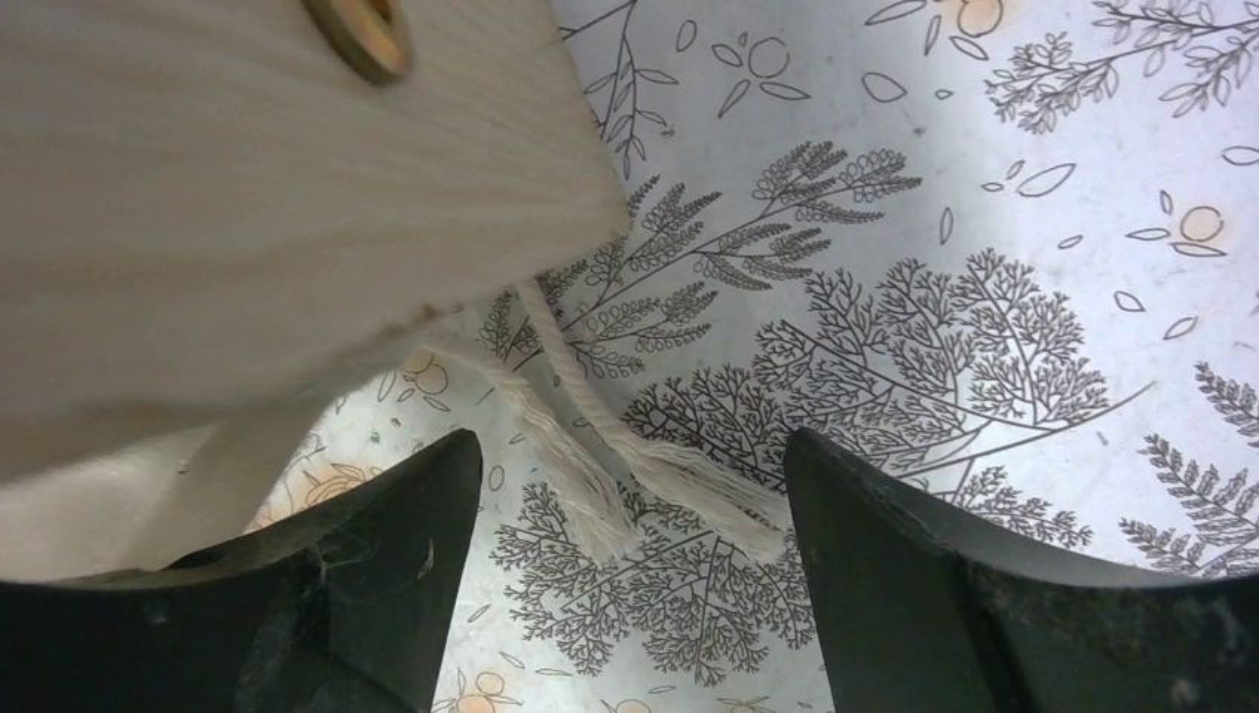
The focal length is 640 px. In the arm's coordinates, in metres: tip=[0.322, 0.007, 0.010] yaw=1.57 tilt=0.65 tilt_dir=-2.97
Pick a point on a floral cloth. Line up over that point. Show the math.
Floral cloth: pixel (928, 271)
Spot straight below the gripper: (636, 433)
Error right in the picture ≈ 0.064 m
Error up in the picture ≈ 0.039 m
Picture right, in the arm's axes = (cos(yaw), sin(yaw)) = (cos(1.57), sin(1.57)) = (0.001, 1.000)
Picture up, in the arm's axes = (-sin(yaw), cos(yaw)) = (-1.000, 0.001)
Move = error right × picture right + error up × picture up = 0.064 × (0.001, 1.000) + 0.039 × (-1.000, 0.001) = (-0.039, 0.064) m
New position = tip + move = (0.322, 0.007) + (-0.039, 0.064) = (0.283, 0.071) m
Length of the move = √((-0.039)² + 0.064²) = 0.075 m
Lined up before the move (within 0.02 m)? 0.075 ≥ 0.02, so no
